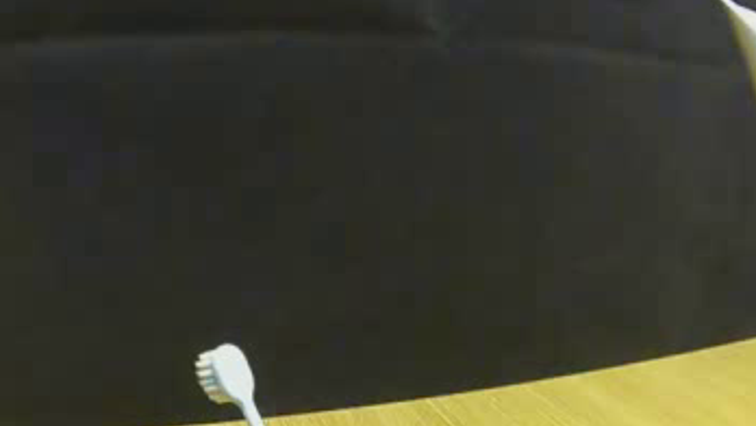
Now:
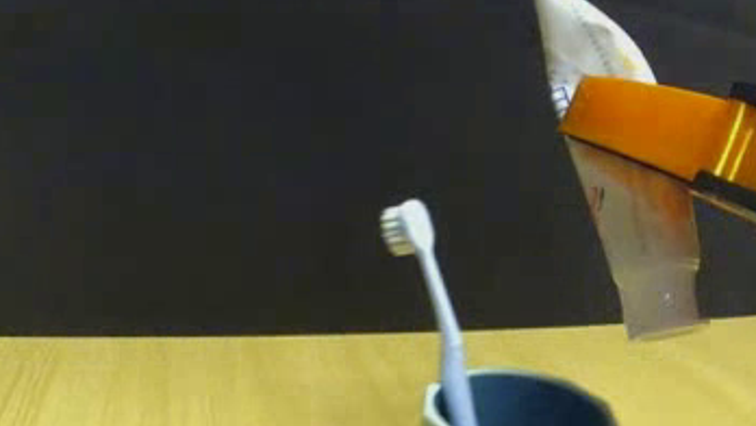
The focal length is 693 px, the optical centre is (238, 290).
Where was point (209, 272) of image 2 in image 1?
[97, 367]
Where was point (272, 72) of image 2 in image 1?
[135, 158]
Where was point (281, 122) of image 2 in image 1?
[150, 210]
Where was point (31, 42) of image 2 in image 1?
out of view
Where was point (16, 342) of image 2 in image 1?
out of view
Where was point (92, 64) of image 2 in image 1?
out of view
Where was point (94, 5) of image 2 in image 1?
out of view
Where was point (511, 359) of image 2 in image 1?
out of view
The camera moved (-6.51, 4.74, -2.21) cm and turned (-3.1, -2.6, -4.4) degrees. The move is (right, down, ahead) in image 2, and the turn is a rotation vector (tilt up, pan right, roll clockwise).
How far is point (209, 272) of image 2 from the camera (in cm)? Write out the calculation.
Match in image 1: (97, 367)
Lens distortion: too large to triangulate
Depth ≈ 55.3 cm
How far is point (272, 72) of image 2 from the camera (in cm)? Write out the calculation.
Match in image 1: (135, 158)
Lens distortion: too large to triangulate
Depth ≈ 47.9 cm
